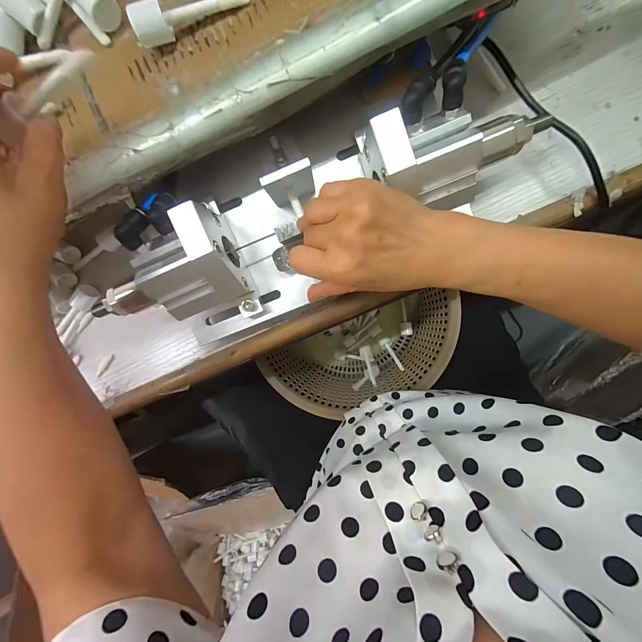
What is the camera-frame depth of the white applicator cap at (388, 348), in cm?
52.1
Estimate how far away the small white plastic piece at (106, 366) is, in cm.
32.8
